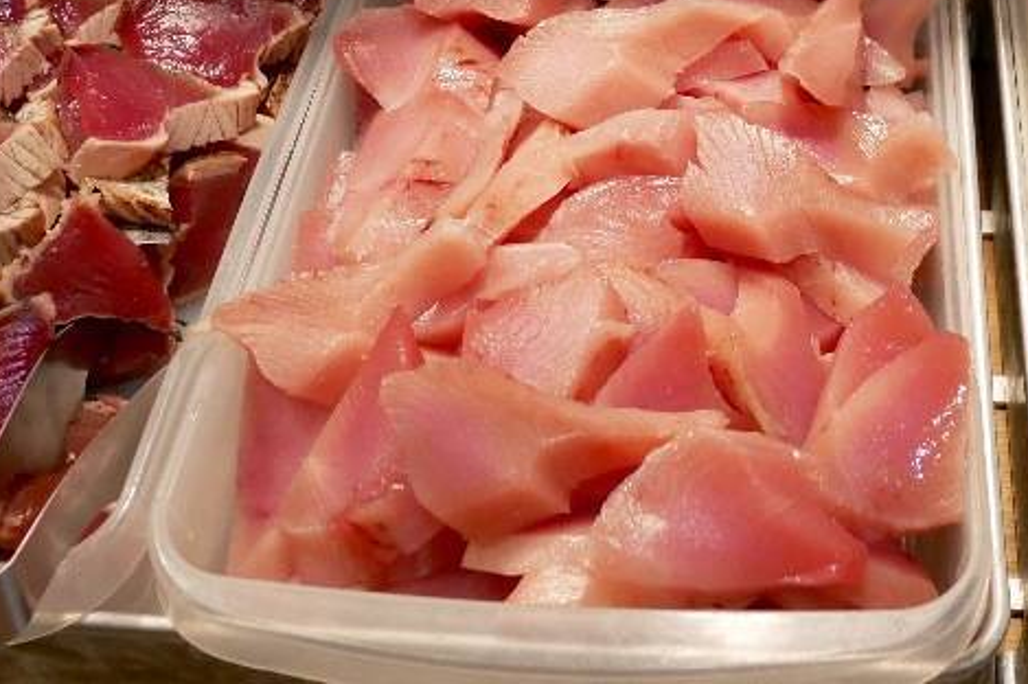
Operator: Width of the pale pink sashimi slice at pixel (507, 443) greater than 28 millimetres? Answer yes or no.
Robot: yes
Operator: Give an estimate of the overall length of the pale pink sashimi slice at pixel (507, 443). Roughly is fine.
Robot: About 93 millimetres.
